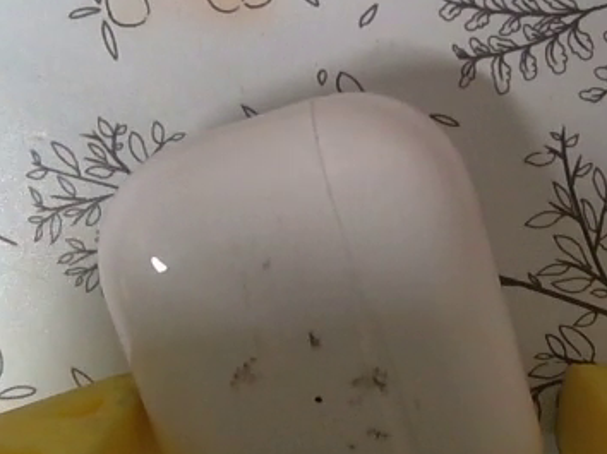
Prompt: Work out how far left or right the charging case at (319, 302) is from the claw. (in meters)
Response: Looks like 0.006 meters left.

Prompt: How big a vertical shift, in the end effector's frame, aims the gripper at the charging case? (in meters)
Response: Go 0.024 meters up.

Prompt: Quick one: depth of the charging case? (in meters)
Response: I'd estimate 0.075 meters.

